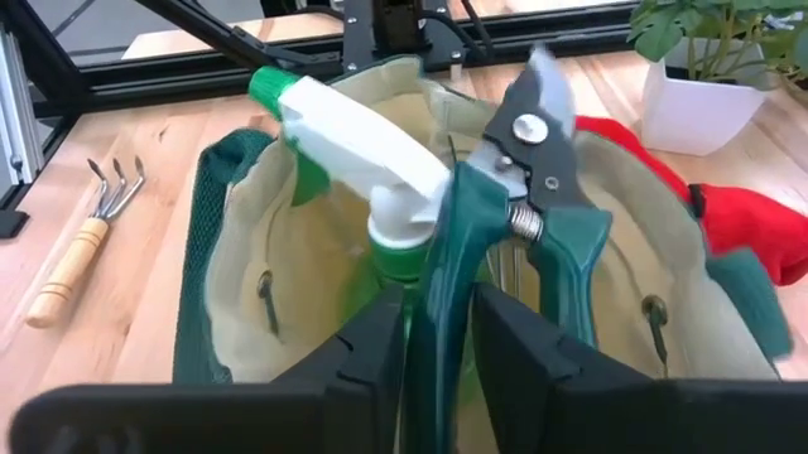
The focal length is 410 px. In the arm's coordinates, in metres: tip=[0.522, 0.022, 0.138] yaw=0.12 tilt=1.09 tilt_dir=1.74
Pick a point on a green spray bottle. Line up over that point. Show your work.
Green spray bottle: at (378, 189)
Where the gripper would land: (440, 298)
Gap right in the picture: about -0.018 m
Gap up in the picture: about 0.039 m
Picture right, in the arm's axes = (cos(yaw), sin(yaw)) = (cos(0.12), sin(0.12)) = (0.993, 0.120)
Picture up, in the arm's axes = (-sin(yaw), cos(yaw)) = (-0.120, 0.993)
Move = gap right * picture right + gap up * picture up = -0.018 * (0.993, 0.120) + 0.039 * (-0.120, 0.993) = (-0.023, 0.037) m
Target = tip + move = (0.522, 0.022) + (-0.023, 0.037) = (0.499, 0.059) m
Length of the move = sqrt((-0.023)^2 + 0.037^2) = 0.044 m
Lined up before moving (within 0.02 m)? 0.044 >= 0.02, so no
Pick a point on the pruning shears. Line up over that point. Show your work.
Pruning shears: at (524, 189)
Where the gripper would land: (440, 298)
Gap right in the picture: about 0.027 m
Gap up in the picture: about 0.033 m
Picture right, in the arm's axes = (cos(yaw), sin(yaw)) = (cos(0.12), sin(0.12)) = (0.993, 0.120)
Picture up, in the arm's axes = (-sin(yaw), cos(yaw)) = (-0.120, 0.993)
Move = gap right * picture right + gap up * picture up = 0.027 * (0.993, 0.120) + 0.033 * (-0.120, 0.993) = (0.023, 0.036) m
Target = tip + move = (0.522, 0.022) + (0.023, 0.036) = (0.545, 0.058) m
Length of the move = sqrt(0.023^2 + 0.036^2) = 0.043 m
Lined up before moving (within 0.02 m)? 0.043 >= 0.02, so no
